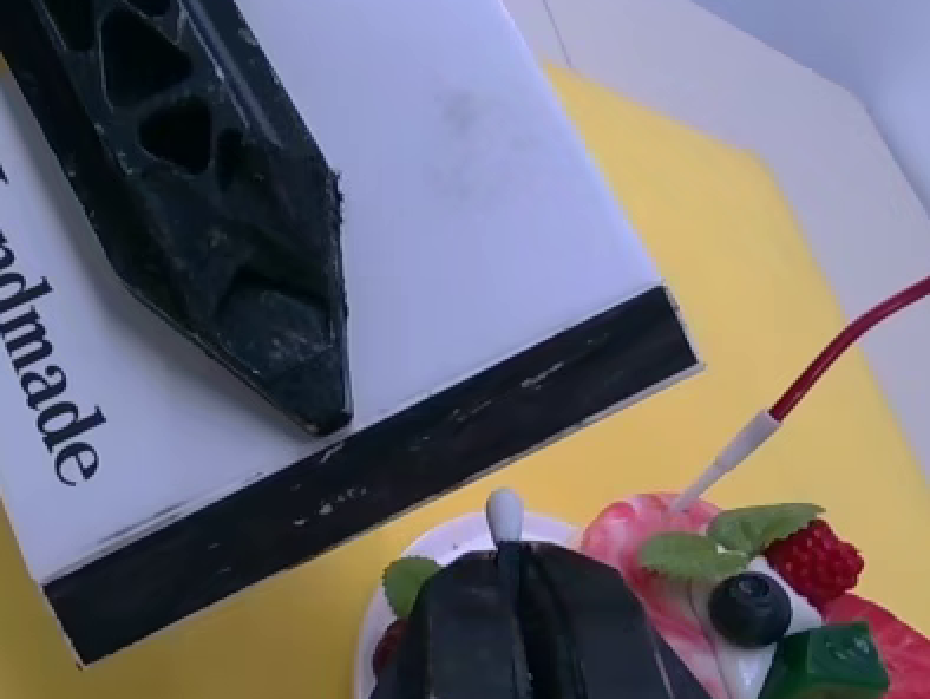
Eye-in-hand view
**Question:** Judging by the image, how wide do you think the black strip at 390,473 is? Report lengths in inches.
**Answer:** 0.4 in

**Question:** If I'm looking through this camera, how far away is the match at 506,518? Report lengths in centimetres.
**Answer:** 11.0 cm

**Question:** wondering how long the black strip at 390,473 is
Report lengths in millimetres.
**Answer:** 82 mm

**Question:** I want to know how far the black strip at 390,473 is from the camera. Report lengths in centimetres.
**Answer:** 11.0 cm

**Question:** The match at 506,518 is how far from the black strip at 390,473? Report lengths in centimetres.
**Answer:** 1.5 cm

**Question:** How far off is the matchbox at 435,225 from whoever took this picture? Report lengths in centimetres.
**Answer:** 11.3 cm

